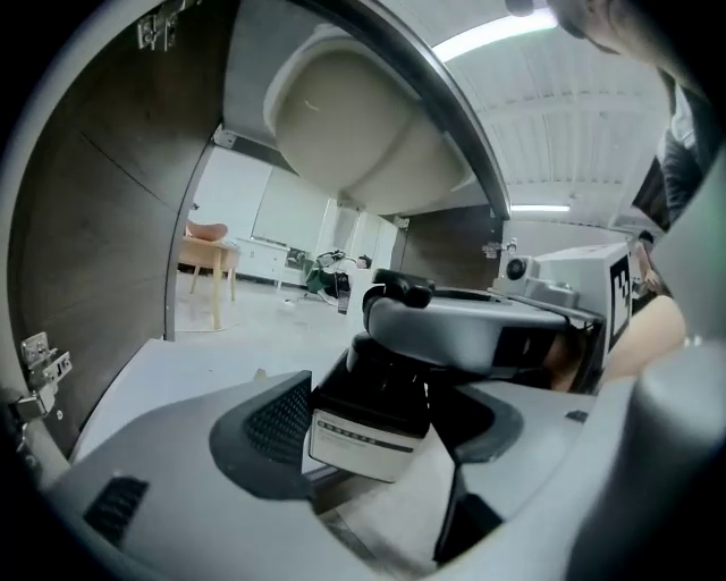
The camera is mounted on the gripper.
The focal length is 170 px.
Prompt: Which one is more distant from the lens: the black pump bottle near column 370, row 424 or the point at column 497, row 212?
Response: The point at column 497, row 212 is deeper.

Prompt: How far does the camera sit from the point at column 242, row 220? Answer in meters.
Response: Around 2.920 m.

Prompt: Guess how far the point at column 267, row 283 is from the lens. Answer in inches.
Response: Roughly 123.3 in from the viewpoint.

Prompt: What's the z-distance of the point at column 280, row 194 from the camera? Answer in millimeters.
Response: Around 3325 mm.

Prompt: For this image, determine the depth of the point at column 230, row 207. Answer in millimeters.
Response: Approximately 2711 mm.

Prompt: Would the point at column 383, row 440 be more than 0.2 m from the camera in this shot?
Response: No

